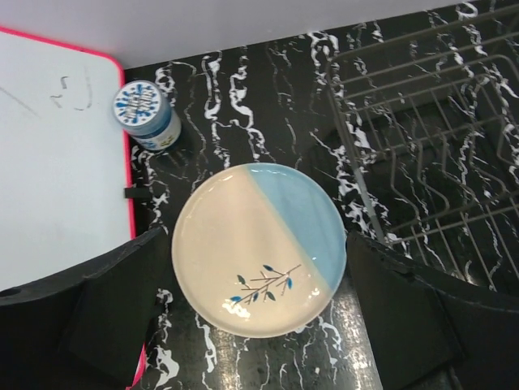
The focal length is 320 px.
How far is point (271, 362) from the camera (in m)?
0.360
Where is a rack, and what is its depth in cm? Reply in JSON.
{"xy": [424, 101], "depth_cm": 42.4}
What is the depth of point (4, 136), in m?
0.336
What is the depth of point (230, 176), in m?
0.405
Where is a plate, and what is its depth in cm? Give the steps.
Position in the image: (258, 249)
Opposite edges: (259, 163), (259, 337)
Size in pixels = 337 − 163 = 174 px
Real size ≈ 20.8 cm
Depth = focal length × real size / size in pixels = 320 × 20.8 / 174 = 38.3 cm
